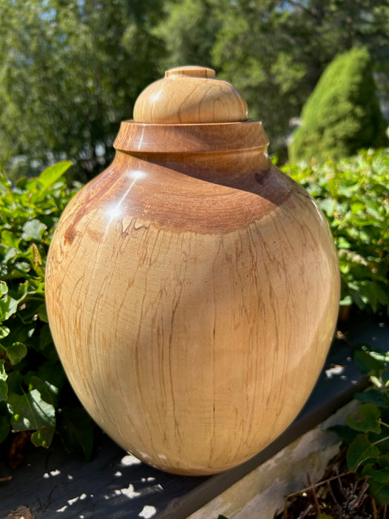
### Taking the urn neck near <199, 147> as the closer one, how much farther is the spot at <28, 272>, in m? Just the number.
0.146

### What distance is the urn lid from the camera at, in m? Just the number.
0.476

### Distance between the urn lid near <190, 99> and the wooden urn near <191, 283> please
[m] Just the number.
0.128

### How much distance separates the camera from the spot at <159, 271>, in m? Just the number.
0.449

